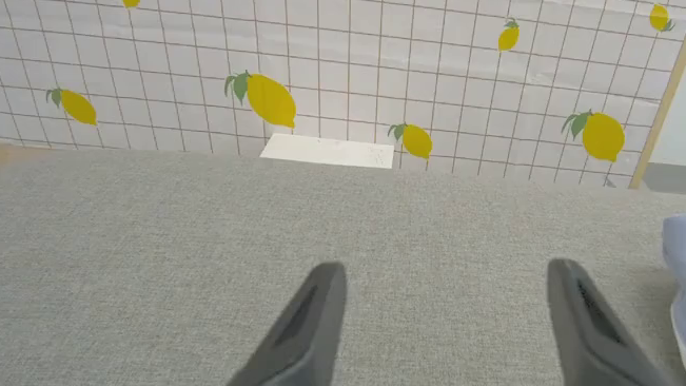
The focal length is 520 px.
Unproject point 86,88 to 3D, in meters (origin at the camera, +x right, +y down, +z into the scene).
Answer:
(-0.440, -0.181, 0.986)

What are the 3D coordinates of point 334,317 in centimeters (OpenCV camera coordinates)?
(-0.1, 2.3, 9.6)

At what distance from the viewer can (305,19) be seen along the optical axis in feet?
2.847

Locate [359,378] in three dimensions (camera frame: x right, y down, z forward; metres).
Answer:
(0.008, 0.086, 0.236)

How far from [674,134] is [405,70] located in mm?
657

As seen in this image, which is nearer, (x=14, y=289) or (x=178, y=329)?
(x=178, y=329)

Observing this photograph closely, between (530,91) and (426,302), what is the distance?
0.696 metres

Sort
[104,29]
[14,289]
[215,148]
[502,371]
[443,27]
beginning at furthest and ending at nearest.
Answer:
[215,148] > [104,29] > [443,27] > [14,289] > [502,371]

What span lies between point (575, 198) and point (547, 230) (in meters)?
0.072

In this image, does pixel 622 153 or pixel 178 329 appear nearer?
pixel 178 329

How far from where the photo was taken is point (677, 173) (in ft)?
3.618

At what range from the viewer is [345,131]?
0.958 m

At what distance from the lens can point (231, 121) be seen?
98.3 centimetres

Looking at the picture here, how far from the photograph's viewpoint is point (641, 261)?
1.023 ft

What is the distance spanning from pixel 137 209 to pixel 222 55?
604 mm

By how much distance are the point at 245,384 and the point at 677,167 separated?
4.239 feet

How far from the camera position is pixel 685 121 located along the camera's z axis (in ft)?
3.404

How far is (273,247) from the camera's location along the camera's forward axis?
0.325 meters

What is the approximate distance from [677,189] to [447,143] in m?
0.636

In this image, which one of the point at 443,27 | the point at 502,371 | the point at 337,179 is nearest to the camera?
the point at 502,371

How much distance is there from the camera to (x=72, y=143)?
1.034 meters

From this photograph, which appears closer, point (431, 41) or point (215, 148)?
point (431, 41)

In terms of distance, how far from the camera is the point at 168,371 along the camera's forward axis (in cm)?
24.3
